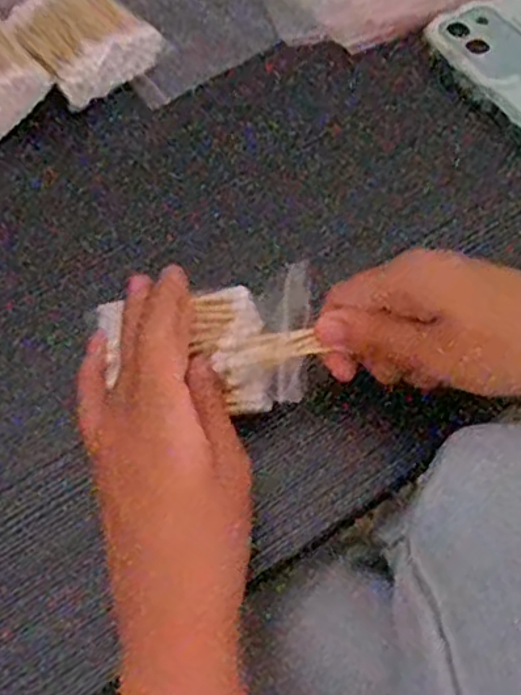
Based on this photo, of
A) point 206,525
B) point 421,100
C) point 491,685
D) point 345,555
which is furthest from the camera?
point 421,100

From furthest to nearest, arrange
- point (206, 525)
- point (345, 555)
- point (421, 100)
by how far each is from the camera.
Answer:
point (421, 100) → point (345, 555) → point (206, 525)

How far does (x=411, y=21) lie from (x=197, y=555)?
341mm

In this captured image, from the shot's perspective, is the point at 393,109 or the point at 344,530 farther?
the point at 393,109

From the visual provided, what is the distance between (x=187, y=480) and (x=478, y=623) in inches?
4.52

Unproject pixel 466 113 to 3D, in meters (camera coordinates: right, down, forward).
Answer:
(0.114, -0.128, 0.447)

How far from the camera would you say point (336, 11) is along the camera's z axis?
18.93 inches

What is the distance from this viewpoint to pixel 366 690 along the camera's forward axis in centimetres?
29.8

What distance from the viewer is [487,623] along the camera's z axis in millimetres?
256

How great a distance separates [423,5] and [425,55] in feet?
0.130

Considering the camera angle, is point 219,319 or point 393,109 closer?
point 219,319

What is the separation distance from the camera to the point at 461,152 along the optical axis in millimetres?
448

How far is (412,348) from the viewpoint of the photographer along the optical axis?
31.6 centimetres

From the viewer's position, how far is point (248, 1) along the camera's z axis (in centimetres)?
50.1

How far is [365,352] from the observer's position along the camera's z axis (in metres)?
0.330

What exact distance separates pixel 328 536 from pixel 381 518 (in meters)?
0.024

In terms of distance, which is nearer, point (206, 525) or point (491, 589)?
point (491, 589)

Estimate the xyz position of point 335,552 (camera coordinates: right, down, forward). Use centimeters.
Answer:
(3.2, 8.7, 32.8)

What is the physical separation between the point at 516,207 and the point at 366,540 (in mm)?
208

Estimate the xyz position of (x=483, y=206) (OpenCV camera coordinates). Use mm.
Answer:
(123, -76, 440)

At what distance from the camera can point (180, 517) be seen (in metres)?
0.287

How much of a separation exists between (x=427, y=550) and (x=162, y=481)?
9.9 cm

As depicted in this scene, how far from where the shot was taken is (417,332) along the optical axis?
0.315 metres
